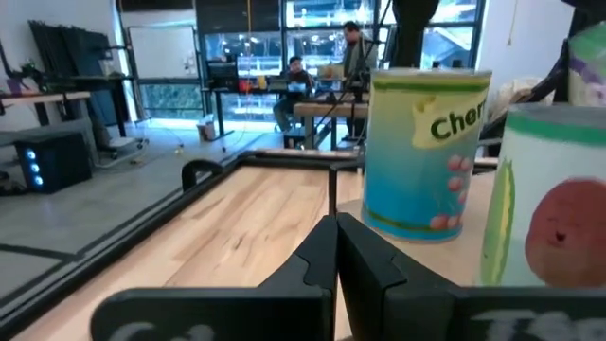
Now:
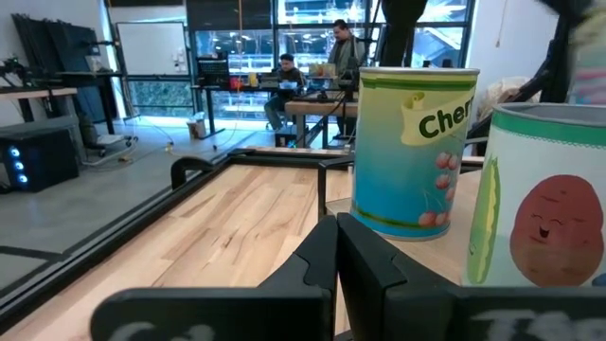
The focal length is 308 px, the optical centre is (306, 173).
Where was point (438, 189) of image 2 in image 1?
[451, 192]
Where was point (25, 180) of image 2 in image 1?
[40, 182]
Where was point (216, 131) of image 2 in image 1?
[225, 133]
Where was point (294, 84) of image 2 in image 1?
[303, 86]
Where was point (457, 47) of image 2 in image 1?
[467, 48]
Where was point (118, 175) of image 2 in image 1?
[130, 177]
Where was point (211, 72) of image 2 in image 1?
[220, 75]
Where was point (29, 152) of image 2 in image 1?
[45, 155]
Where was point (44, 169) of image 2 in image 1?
[59, 171]
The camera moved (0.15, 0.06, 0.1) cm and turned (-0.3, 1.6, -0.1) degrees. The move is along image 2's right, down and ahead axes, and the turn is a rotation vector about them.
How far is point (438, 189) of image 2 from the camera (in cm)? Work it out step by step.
Same point in image 1: (451, 192)
Lens distortion: small
Without the rotation = (451, 192) rotated by (0.3, -1.6, 0.1) degrees = (441, 190)
Disparity in x = 441 − 438 = 3 px, too small to triangulate
Depth by eye ≈ 17.6 cm
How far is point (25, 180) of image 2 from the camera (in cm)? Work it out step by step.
Same point in image 1: (40, 182)
Lens distortion: small
Without the rotation = (40, 182) rotated by (0.3, -1.6, 0.1) degrees = (25, 180)
Disparity in x = 25 − 25 = 0 px, too small to triangulate
Depth by eye ≈ 279.7 cm
